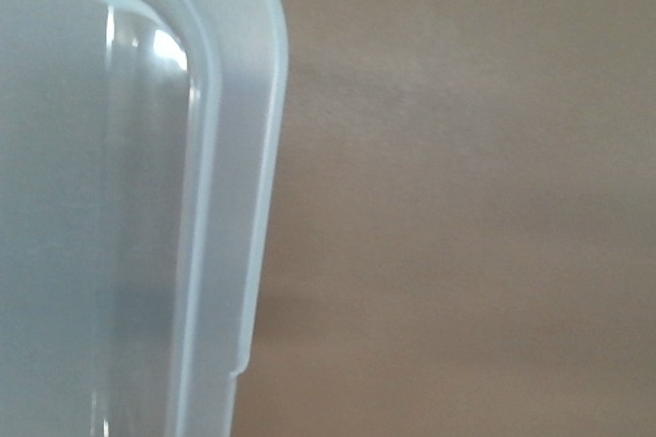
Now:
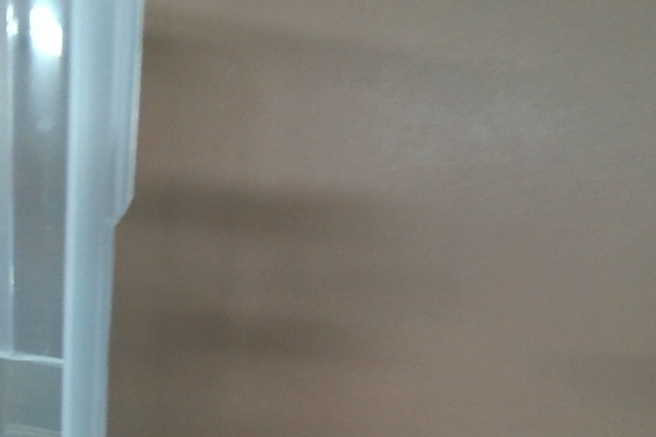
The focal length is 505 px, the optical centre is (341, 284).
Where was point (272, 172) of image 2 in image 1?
[361, 229]
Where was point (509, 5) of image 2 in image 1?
[597, 73]
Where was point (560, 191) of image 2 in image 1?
[620, 244]
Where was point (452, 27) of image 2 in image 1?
[545, 91]
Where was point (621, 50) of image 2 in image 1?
out of view
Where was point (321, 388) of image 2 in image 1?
[394, 434]
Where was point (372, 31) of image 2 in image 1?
[471, 91]
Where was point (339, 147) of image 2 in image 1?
[430, 204]
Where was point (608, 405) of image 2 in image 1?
[638, 423]
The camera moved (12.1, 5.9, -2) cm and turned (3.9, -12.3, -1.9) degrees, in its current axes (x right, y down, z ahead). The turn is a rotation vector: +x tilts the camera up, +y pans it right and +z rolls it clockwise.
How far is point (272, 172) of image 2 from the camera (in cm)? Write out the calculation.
Match in image 1: (361, 229)
Lens distortion: small
With the camera's turn undone = (361, 229) rotated by (-3.9, 12.3, 1.9) degrees = (473, 265)
Disparity in x = 473 - 272 = 201 px
Pixels from centre = 473 - 341 = 132 px
Depth = (focal length * move right - pixels from centre * move ahead) / disparity = (505 * 12.1 - 132 * (-2)) / 201 = (6110.5 - (-264)) / 201 = 6374.5 / 201 = 31.7 cm
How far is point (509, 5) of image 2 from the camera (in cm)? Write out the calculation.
Match in image 1: (597, 73)
Lens distortion: small
With the camera's turn undone = (597, 73) rotated by (-3.9, 12.3, 1.9) degrees = (750, 96)
Disparity in x = 750 - 509 = 241 px
Pixels from centre = 750 - 341 = 409 px
Depth = (focal length * move right - pixels from centre * move ahead) / disparity = (505 * 12.1 - 409 * (-2)) / 241 = (6110.5 - (-818)) / 241 = 6928.5 / 241 = 28.7 cm
